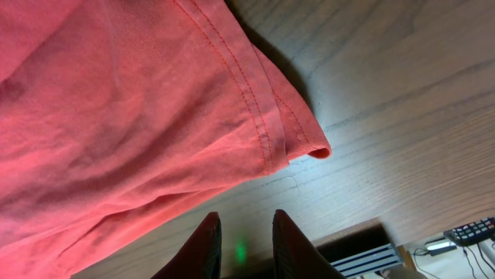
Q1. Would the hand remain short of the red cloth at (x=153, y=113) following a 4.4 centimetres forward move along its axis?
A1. Yes.

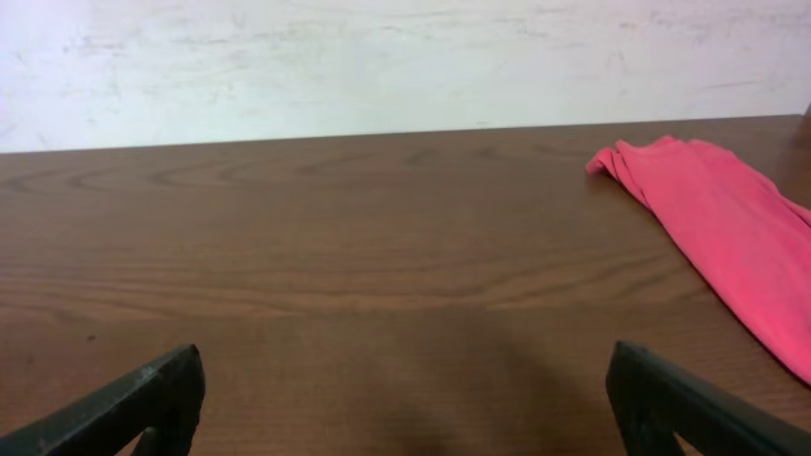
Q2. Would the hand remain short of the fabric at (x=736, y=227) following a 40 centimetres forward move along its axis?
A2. No.

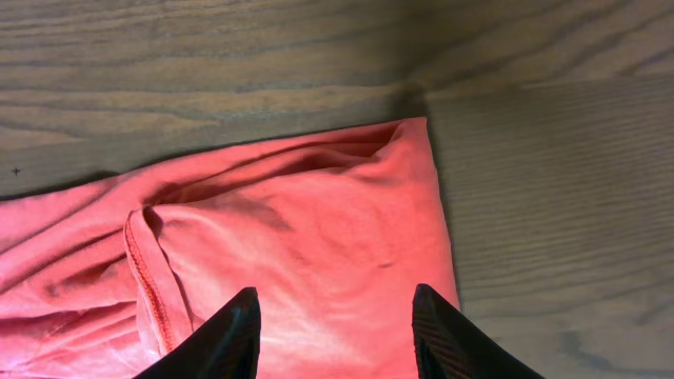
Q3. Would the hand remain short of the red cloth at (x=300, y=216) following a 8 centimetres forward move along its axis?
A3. Yes.

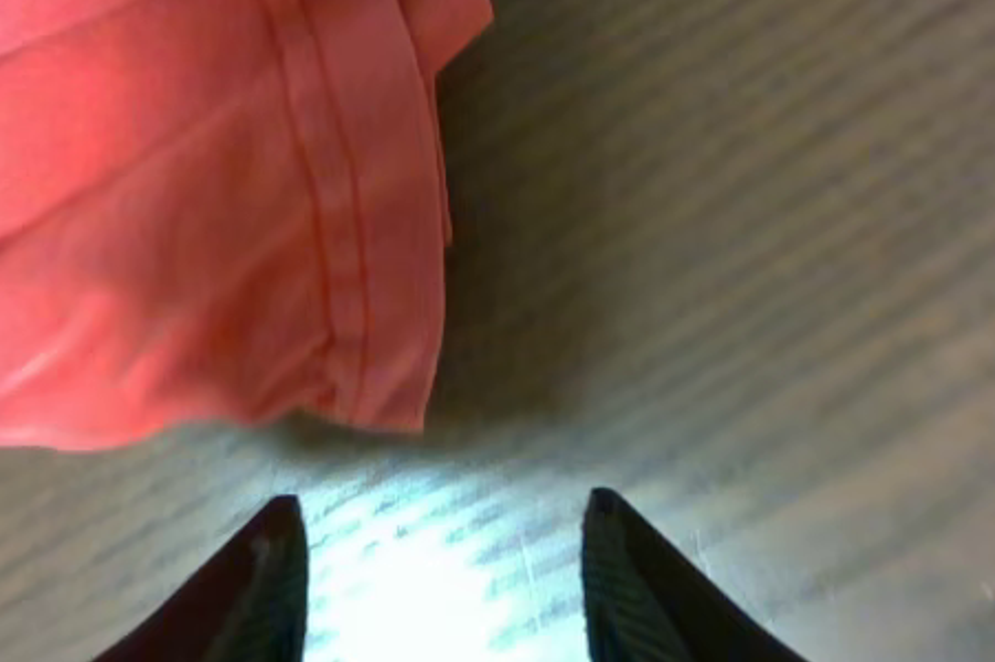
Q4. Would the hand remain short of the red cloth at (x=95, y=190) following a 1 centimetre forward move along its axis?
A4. Yes.

